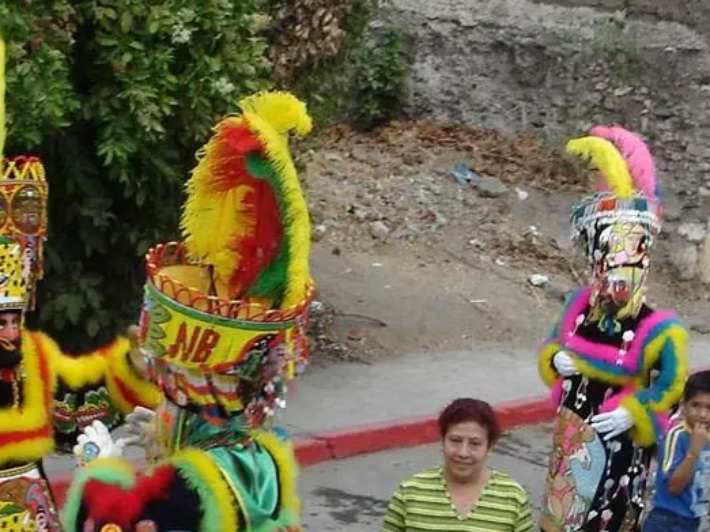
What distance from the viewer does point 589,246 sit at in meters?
9.14

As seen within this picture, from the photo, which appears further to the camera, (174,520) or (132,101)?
(132,101)

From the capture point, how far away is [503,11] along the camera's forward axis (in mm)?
17733

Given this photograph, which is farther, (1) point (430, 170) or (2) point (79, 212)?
(1) point (430, 170)

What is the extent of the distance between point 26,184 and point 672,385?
12.9ft

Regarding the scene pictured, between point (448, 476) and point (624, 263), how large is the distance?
2823 millimetres

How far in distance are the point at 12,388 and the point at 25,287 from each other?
0.99 feet

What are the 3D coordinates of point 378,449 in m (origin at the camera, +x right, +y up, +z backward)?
(0.14, -1.08, -12.01)

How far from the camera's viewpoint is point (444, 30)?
1800 centimetres

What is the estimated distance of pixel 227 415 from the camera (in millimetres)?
6004

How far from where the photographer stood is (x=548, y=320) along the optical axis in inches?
595

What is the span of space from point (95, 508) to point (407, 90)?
12696mm

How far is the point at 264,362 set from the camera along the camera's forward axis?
19.7 feet

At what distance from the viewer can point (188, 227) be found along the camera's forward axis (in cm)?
646

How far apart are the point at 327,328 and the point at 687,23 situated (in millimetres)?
4602

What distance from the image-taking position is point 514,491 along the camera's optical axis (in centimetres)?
632

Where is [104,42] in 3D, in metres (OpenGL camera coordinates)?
(-1.30, 1.15, -10.58)

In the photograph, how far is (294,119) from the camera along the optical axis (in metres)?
6.21

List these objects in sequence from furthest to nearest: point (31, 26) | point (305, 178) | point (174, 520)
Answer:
point (305, 178) → point (31, 26) → point (174, 520)

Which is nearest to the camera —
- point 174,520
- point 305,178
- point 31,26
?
point 174,520

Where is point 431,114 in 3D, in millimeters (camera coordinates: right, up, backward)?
(667, 1319, -18166)

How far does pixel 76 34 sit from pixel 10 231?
508 centimetres

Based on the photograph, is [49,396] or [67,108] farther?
[67,108]
